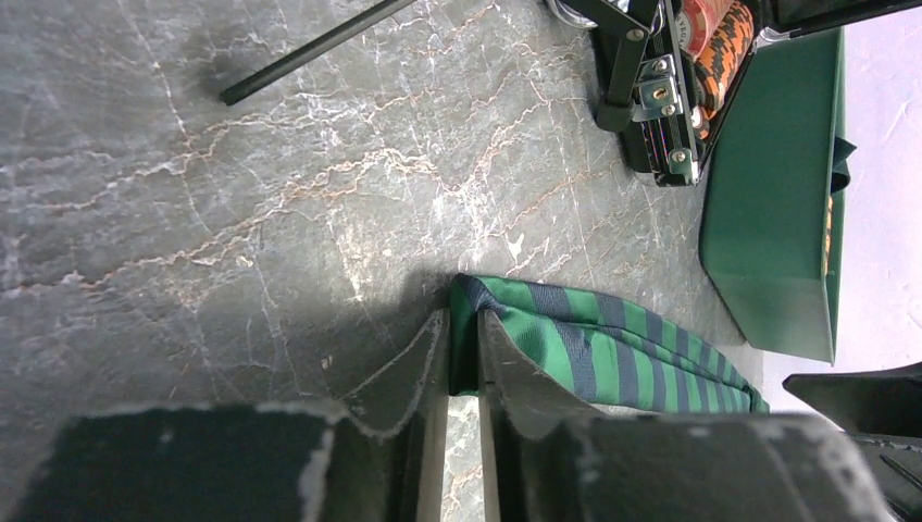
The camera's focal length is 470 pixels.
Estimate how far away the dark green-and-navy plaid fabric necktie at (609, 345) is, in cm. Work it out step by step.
Actual span ~ 5.4 cm
Edges: (605, 404), (614, 297)
Span in the image = sqrt((614 - 605)**2 + (404 - 297)**2) = 107 px
Depth = focal length * actual span / span in the image = 470 * 5.4 / 107 = 23.7 cm
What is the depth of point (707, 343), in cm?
38.3
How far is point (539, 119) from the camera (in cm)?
19.4
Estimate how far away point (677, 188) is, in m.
0.336
